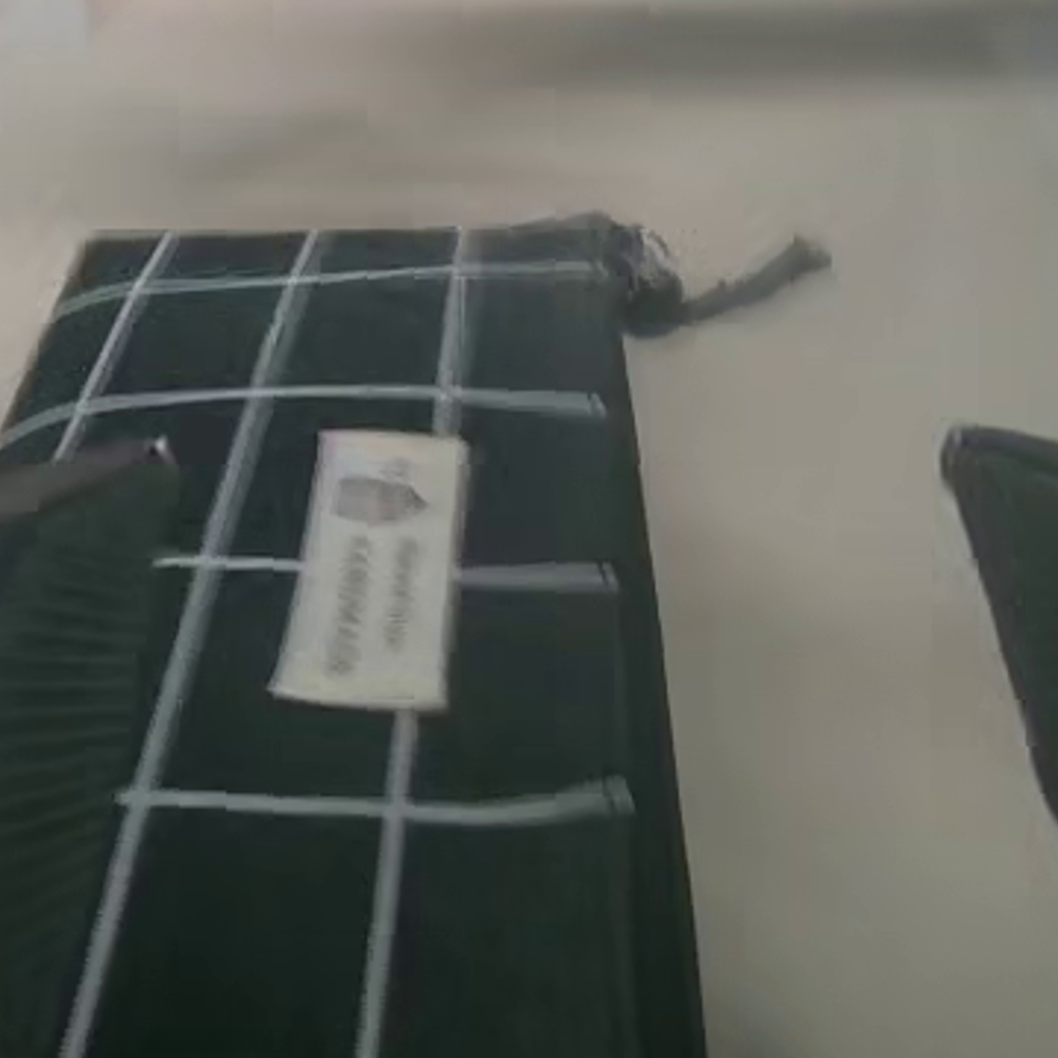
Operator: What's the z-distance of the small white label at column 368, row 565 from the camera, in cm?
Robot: 17 centimetres.
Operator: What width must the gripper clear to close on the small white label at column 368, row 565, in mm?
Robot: 24 millimetres.
